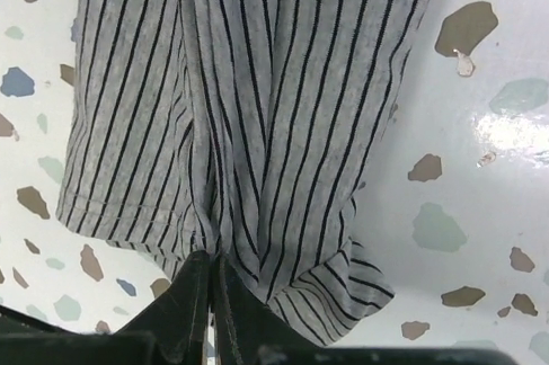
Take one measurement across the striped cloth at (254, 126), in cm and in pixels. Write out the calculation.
True size ≈ 11.2 cm
Edge pixels: (76, 110), (379, 138)
Size in the image = √((379 − 76)² + (138 − 110)²) = 304 px
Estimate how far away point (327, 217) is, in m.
0.15
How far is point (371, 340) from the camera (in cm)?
17.9
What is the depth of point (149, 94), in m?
0.16
